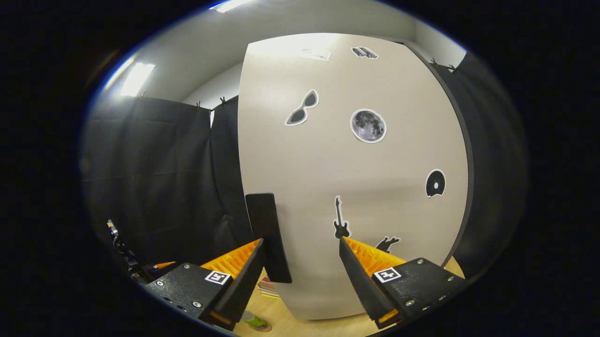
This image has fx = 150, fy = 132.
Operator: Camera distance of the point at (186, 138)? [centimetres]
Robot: Approximately 74.3 centimeters.
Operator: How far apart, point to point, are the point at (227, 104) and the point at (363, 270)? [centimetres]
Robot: Around 125.8 centimeters.
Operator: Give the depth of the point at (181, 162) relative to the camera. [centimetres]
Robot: Around 70.5 centimeters.
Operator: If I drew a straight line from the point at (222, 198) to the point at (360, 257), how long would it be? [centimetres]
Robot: approx 102.9 centimeters
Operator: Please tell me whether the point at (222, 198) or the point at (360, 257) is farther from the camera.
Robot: The point at (222, 198) is the farther one.
